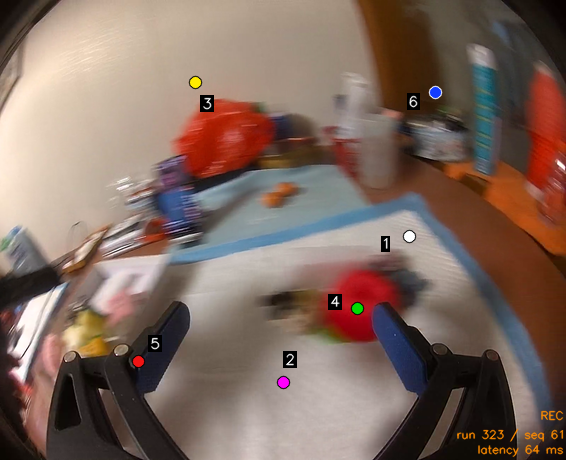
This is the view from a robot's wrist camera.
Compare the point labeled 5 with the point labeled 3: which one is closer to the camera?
the point labeled 5
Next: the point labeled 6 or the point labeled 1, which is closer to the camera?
the point labeled 1
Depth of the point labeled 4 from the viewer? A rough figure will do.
about 16 cm
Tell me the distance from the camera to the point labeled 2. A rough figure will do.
about 16 cm
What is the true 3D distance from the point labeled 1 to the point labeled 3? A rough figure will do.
about 80 cm
